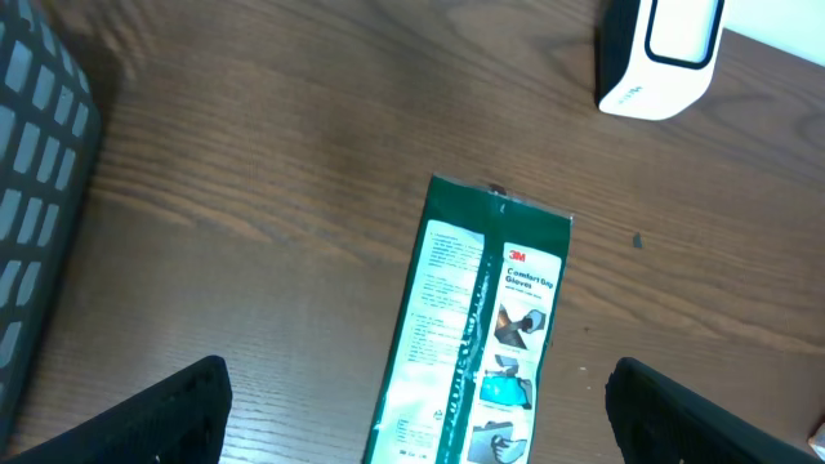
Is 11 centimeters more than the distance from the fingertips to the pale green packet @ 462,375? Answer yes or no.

no

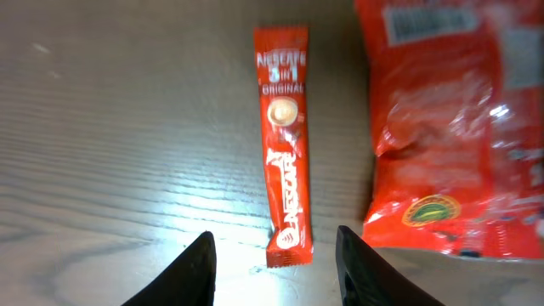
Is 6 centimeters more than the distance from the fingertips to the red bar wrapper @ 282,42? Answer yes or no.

no

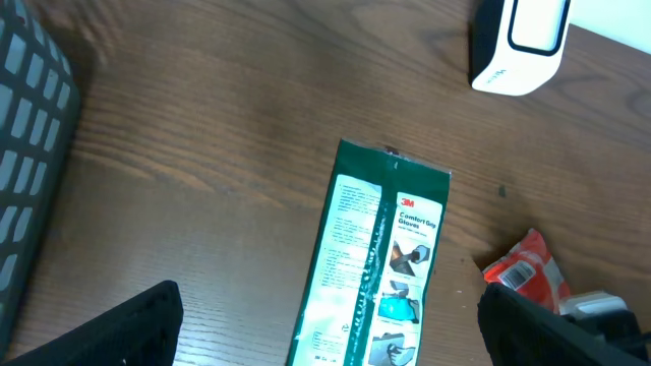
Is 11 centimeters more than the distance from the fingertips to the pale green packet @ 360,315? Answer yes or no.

no

